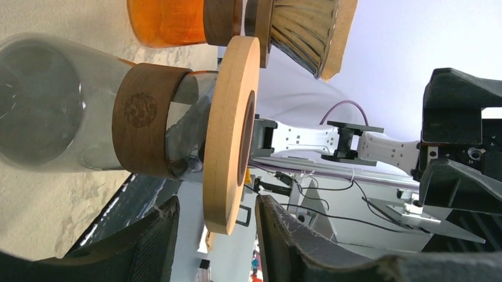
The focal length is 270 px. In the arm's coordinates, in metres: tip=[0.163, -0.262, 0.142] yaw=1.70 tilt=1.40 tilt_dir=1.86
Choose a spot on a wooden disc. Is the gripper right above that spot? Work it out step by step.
Wooden disc: at (230, 127)
Going straight down, the gripper lands at: (3, 170)
Gap right in the image ≈ -0.003 m
Gap up in the image ≈ 0.050 m
Image right, in the arm's axes = (cos(yaw), sin(yaw)) = (cos(1.70), sin(1.70)) = (-0.129, 0.992)
Image up, in the arm's axes = (-sin(yaw), cos(yaw)) = (-0.992, -0.129)
Move = gap right × image right + gap up × image up = -0.003 × (-0.129, 0.992) + 0.050 × (-0.992, -0.129) = (-0.049, -0.009) m
Target = tip + move = (0.163, -0.262) + (-0.049, -0.009) = (0.114, -0.271) m
Length of the move = √((-0.049)² + (-0.009)²) = 0.050 m
Lined up (within 0.02 m)? 0.050 ≥ 0.02, so no
